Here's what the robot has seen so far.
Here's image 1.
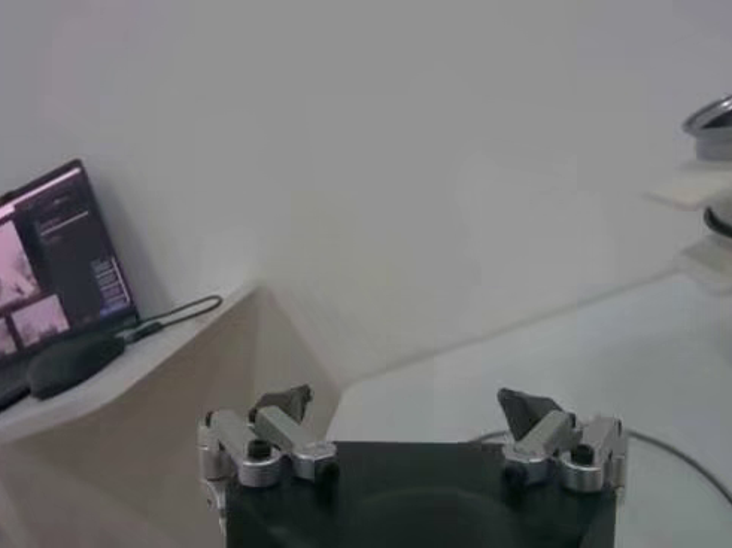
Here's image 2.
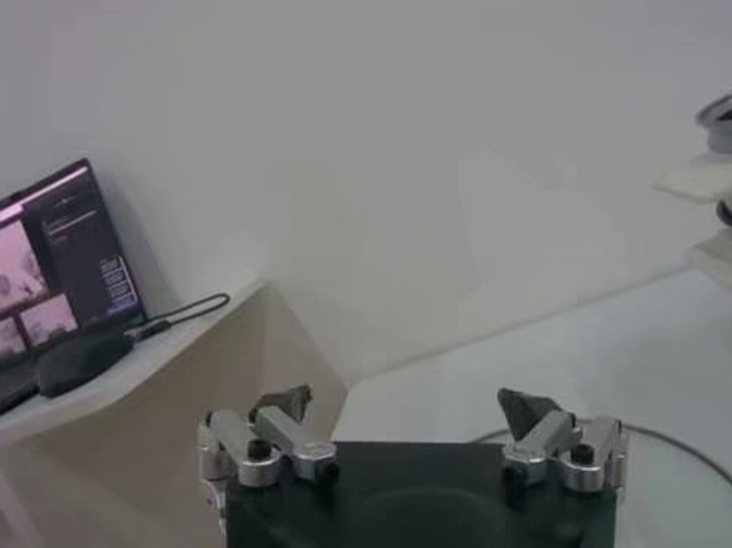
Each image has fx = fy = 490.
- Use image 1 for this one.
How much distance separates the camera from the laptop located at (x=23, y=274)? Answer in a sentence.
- I'd say 772 millimeters.
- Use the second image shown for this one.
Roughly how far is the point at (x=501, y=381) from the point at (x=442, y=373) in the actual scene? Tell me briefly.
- Around 108 millimeters, point to point.
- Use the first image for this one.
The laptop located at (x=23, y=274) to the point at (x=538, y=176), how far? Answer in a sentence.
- It's about 775 millimeters.
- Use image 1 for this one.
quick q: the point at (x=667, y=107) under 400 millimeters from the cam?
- no
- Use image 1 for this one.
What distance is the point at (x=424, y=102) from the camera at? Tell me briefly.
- Depth: 627 millimeters.
